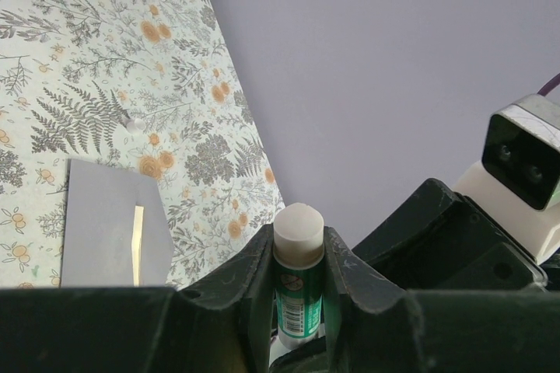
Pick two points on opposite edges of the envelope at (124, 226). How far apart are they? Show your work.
Physical size ≈ 15.2 cm
Endpoints: (64, 222), (168, 229)
Size in pixels = √((168 − 64)² + (229 − 222)²) = 104 px
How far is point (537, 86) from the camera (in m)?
0.655
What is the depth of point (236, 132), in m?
0.781
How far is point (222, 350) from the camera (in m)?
0.056
